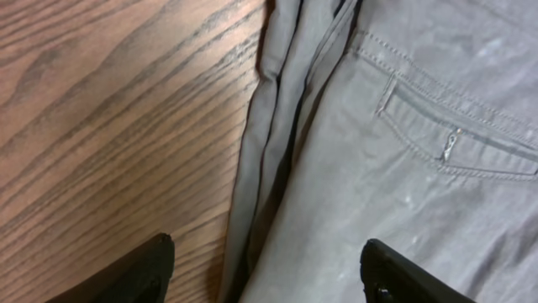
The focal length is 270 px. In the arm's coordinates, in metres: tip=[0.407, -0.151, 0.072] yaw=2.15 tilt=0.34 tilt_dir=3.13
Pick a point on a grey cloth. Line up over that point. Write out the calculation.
Grey cloth: at (389, 152)
Where the gripper would land: (244, 182)
Offset right in the image: about 0.095 m
Offset up in the image: about 0.019 m
Image right, in the arm's axes = (cos(yaw), sin(yaw)) = (cos(2.15), sin(2.15)) = (-0.547, 0.837)
Image up, in the arm's axes = (-sin(yaw), cos(yaw)) = (-0.837, -0.547)
Move = offset right * image right + offset up * image up = 0.095 * (-0.547, 0.837) + 0.019 * (-0.837, -0.547) = (-0.068, 0.069) m
Target = tip + move = (0.407, -0.151) + (-0.068, 0.069) = (0.339, -0.082) m
Distance to move = sqrt((-0.068)^2 + 0.069^2) = 0.097 m
Lined up to begin with (within 0.02 m)? 0.097 >= 0.02, so no
